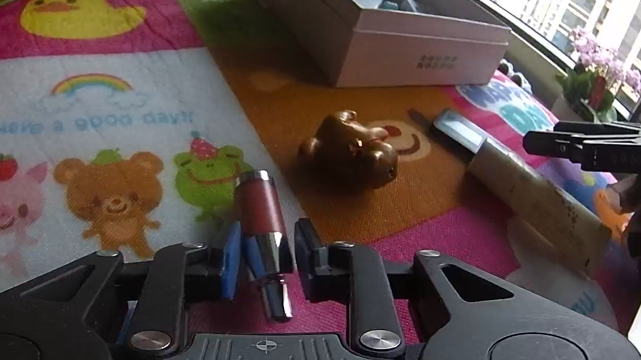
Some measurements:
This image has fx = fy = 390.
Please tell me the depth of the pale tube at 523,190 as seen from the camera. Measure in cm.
21.4 cm.
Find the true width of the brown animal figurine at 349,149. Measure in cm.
3.1 cm.
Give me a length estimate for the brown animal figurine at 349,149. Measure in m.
0.050 m.
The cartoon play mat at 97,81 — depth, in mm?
246 mm.
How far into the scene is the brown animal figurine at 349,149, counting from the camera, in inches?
8.1 in.
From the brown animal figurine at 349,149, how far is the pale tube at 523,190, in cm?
12.9 cm.
